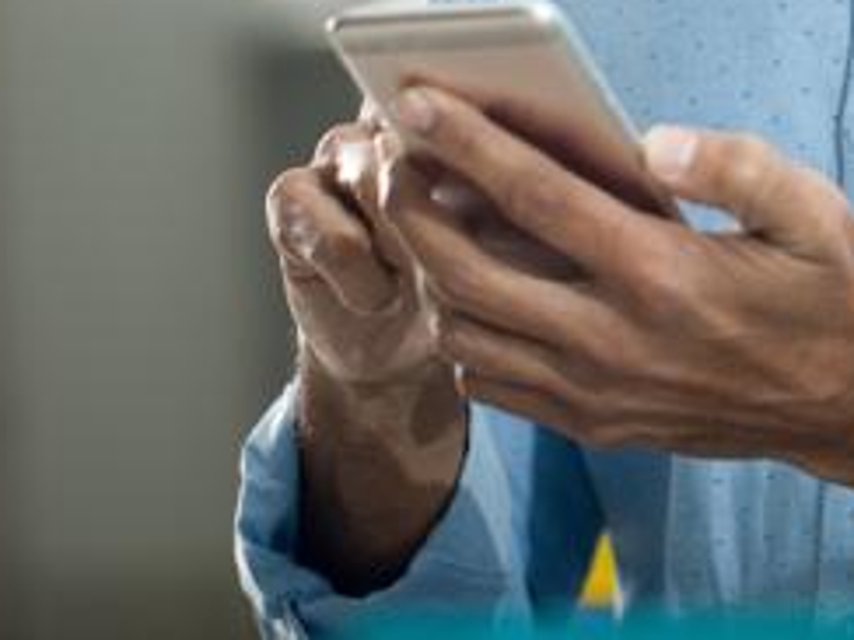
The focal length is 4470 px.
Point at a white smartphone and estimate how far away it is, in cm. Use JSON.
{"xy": [502, 82], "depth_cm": 134.8}
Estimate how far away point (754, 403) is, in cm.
141.6
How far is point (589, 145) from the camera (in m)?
1.36
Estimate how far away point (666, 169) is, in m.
1.32
